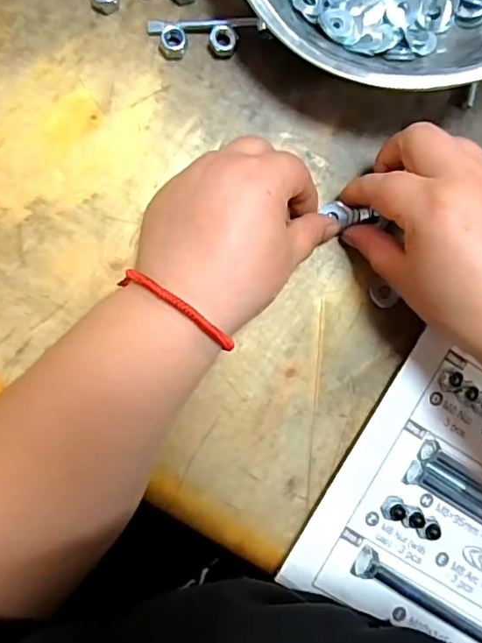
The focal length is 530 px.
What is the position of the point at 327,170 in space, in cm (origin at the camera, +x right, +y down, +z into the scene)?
(5.4, -9.4, 32.5)

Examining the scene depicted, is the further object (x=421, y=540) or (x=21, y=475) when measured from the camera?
(x=421, y=540)

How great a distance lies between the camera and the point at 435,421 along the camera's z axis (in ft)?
1.08

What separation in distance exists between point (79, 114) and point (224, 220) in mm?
132

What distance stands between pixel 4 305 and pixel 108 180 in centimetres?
9.4

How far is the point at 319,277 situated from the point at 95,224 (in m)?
0.14

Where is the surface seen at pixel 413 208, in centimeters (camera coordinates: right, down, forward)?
(8.3, -5.4, 25.2)

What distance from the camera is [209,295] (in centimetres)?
24.3

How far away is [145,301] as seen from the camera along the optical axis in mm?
249

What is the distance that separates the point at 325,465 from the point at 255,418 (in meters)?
0.05

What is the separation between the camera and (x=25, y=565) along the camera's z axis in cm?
23.2

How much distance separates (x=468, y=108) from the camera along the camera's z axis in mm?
335

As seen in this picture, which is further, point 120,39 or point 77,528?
point 120,39

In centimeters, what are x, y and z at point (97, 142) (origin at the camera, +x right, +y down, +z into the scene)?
(-8.5, -10.6, 31.0)

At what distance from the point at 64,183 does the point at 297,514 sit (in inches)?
9.58

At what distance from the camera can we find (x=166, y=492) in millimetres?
314

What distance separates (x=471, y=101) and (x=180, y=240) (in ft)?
0.72

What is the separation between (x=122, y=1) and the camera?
1.016ft

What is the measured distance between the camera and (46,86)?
30.6 cm

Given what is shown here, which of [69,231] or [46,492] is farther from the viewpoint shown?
[69,231]

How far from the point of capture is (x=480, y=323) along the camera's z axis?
0.822ft
